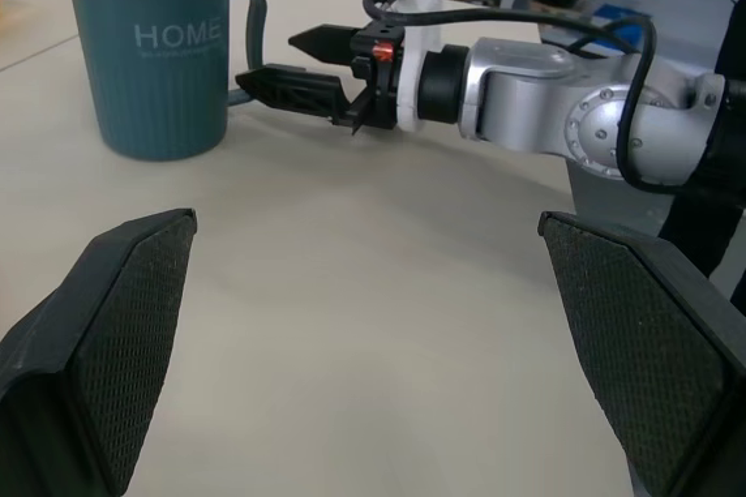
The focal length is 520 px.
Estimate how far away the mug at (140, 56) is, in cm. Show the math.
True span ~ 7.6 cm
Edges: (84, 56), (228, 56)
Span in pixels = 228 - 84 = 144 px
Distance = focal length * true span / span in pixels = 520 * 7.6 / 144 = 27.4 cm
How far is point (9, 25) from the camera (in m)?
0.445
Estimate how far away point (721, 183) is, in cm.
25.8
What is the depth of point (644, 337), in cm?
7.1
